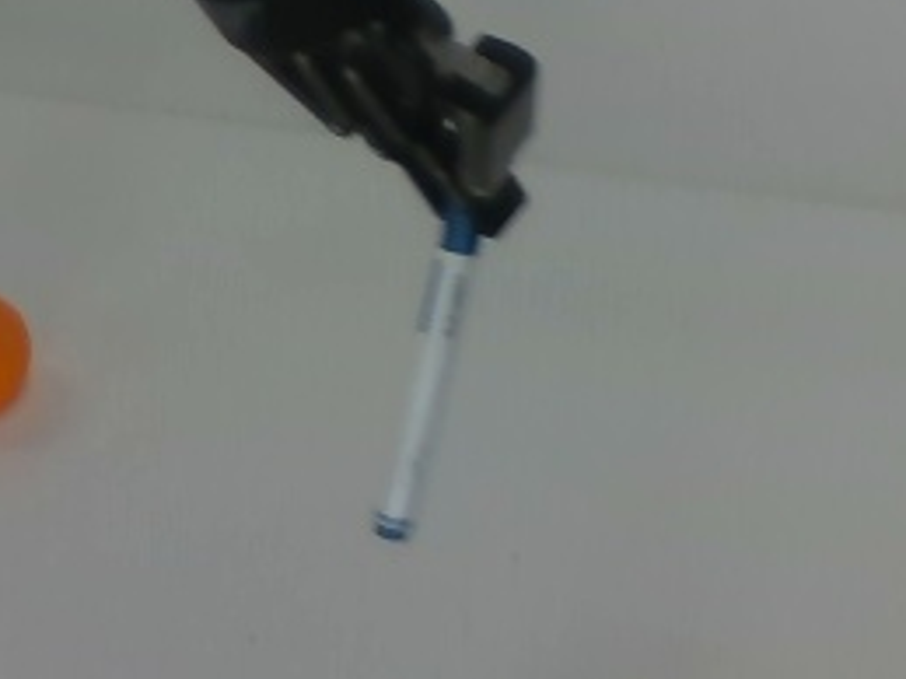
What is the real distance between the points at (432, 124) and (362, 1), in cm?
7.2
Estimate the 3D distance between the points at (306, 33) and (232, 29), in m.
0.03
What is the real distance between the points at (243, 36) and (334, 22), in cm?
3.0
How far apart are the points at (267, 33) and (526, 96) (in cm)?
8.8
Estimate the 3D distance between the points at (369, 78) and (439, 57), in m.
0.03
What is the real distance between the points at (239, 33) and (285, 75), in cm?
8.7
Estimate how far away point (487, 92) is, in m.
0.66
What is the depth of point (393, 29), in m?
0.66
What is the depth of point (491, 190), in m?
0.73
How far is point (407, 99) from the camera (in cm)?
69.2
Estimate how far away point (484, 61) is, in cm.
66.3
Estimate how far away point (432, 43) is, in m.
0.67
